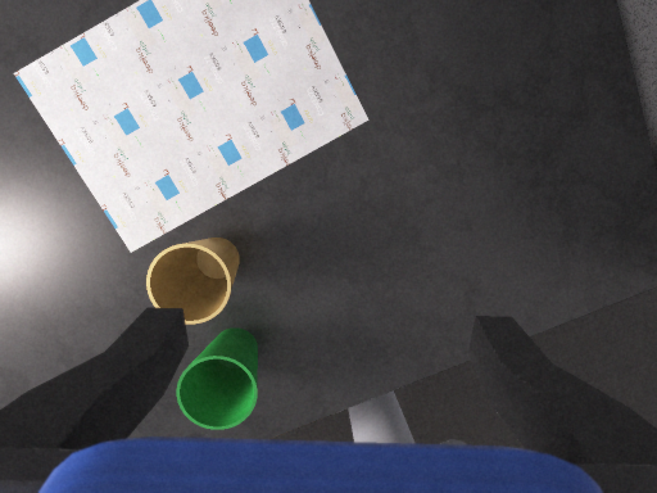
Compute the depth of the point at 619,118 in camera coordinates.
A. 446 mm
B. 3609 mm
C. 895 mm
D. 1797 mm
Answer:
A
how far apart the cup at pixel 194,277 and the point at 442,143
A. 168 mm
B. 304 mm
Answer:
B
Report the depth value at the cup at pixel 194,277.
A. 595 mm
B. 211 mm
C. 421 mm
D. 298 mm
Answer:
C
